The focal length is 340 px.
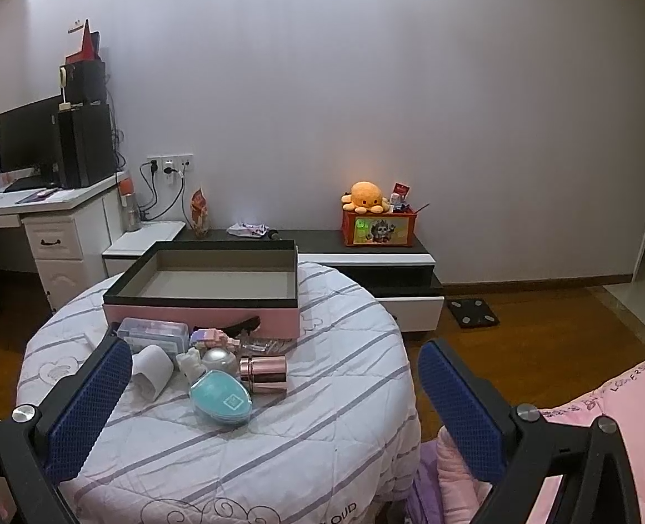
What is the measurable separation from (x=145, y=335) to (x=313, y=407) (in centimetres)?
21.9

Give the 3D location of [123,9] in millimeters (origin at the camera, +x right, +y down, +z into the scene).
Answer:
(-953, -1277, 1150)

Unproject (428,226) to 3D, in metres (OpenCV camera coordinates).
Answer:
(0.580, -0.185, 1.797)

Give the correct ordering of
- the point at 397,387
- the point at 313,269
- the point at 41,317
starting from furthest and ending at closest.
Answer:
1. the point at 41,317
2. the point at 313,269
3. the point at 397,387

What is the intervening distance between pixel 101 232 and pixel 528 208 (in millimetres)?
2311

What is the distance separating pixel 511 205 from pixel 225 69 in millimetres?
1722

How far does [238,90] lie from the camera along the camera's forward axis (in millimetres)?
1425

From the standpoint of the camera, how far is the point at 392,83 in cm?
147.1

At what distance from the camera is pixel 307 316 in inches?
20.69

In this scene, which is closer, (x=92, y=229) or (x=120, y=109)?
(x=92, y=229)

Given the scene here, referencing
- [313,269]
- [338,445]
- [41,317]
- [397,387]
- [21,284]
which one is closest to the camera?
[338,445]

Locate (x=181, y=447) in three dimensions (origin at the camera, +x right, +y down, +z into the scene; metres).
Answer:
(-0.135, 0.192, 0.291)

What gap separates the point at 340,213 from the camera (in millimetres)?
1727

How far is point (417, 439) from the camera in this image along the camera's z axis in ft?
1.426

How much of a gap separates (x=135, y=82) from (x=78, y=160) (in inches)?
19.87

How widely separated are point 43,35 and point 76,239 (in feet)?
4.300

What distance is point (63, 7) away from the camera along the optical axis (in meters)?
1.059

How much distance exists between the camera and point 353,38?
4.476ft

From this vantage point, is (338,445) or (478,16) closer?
(338,445)

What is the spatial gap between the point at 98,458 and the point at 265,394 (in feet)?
0.674

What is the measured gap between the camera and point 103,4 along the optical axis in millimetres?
1111

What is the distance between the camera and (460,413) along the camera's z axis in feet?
0.287

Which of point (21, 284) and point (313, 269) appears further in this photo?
point (21, 284)
